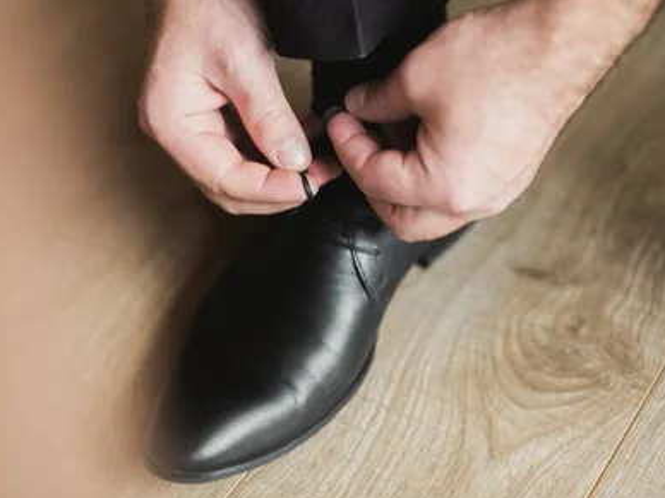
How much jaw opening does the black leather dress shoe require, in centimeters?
8.9
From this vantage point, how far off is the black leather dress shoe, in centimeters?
78.0
